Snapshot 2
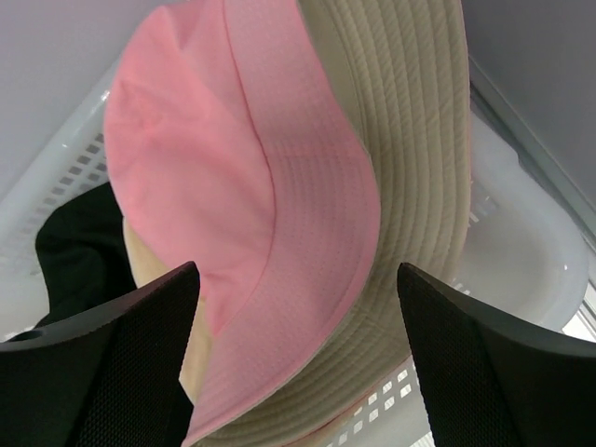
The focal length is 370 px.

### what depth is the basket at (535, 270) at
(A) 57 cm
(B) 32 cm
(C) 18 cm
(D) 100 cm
(C)

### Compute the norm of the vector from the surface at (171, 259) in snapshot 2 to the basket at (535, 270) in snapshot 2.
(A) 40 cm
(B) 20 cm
(B)

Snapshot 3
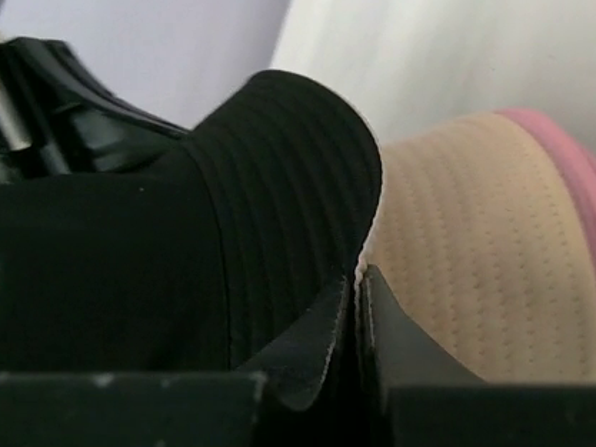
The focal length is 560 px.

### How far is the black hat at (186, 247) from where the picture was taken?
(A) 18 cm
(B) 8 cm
(A)

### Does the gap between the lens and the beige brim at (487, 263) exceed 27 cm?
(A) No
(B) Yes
(A)

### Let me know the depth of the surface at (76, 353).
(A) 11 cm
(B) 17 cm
(B)

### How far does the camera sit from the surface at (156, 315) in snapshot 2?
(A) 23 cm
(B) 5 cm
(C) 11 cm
(C)

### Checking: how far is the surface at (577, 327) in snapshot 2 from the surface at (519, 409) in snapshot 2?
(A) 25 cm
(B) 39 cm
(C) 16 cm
(A)

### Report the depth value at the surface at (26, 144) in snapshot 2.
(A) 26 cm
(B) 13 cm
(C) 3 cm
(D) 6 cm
(A)

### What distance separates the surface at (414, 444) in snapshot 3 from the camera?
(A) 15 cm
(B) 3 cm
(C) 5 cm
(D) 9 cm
(B)

